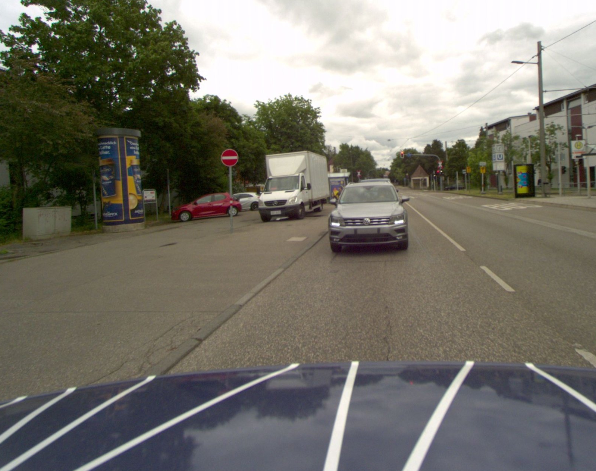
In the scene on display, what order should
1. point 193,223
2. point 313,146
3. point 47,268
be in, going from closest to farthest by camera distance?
point 47,268 < point 193,223 < point 313,146

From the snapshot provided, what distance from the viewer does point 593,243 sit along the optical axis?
7.63 m

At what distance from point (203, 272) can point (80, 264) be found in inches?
155

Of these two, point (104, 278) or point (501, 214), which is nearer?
point (104, 278)

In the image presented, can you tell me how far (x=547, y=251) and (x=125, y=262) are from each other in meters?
10.1

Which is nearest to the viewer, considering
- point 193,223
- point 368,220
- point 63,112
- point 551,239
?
point 368,220

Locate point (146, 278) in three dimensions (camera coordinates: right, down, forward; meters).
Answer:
(-2.89, 0.78, 7.50)

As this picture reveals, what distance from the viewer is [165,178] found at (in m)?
26.0

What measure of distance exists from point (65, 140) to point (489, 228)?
50.6ft

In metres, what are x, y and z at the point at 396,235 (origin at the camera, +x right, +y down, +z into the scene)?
(2.20, 0.01, 7.26)

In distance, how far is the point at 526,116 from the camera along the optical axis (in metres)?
45.0

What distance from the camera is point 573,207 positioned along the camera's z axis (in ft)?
44.1

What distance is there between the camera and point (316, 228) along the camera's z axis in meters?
13.3

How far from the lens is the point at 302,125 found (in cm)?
5336

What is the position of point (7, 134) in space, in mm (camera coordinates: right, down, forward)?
(-11193, -4125, 15143)

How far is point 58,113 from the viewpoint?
15.3 m

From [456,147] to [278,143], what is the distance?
36.0m

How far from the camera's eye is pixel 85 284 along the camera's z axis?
291 inches

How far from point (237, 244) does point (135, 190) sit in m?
6.79

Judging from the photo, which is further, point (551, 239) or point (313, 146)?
point (313, 146)

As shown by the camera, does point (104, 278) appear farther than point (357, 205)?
No

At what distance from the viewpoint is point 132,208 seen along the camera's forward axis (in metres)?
15.1

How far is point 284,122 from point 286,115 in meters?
1.44
